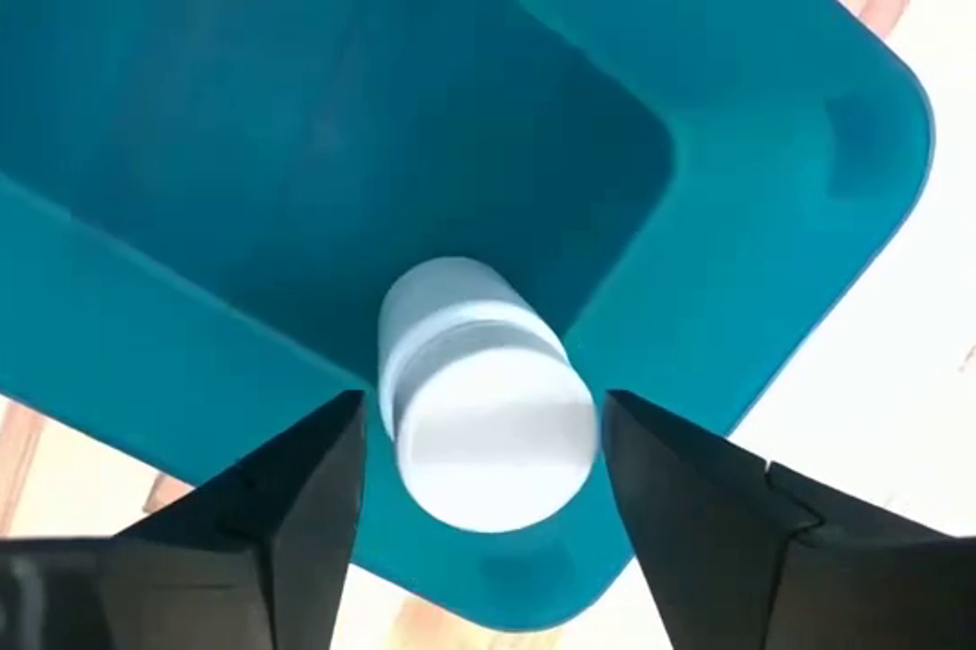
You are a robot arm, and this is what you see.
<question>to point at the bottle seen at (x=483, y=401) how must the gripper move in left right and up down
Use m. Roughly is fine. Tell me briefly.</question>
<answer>0.00 meters left and 0.01 meters up should do it.</answer>
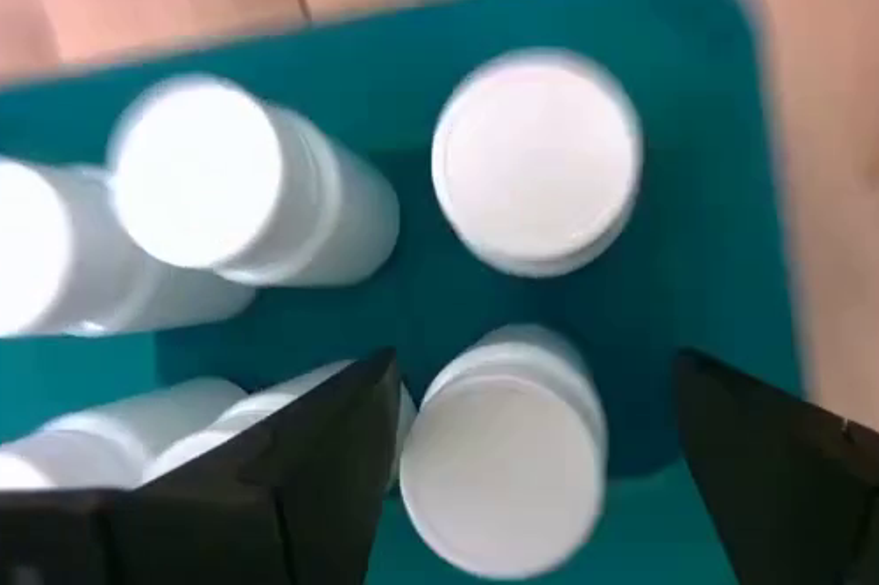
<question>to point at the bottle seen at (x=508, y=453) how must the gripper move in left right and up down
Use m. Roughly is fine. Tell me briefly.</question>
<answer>0.01 meters left and 0.01 meters down should do it.</answer>
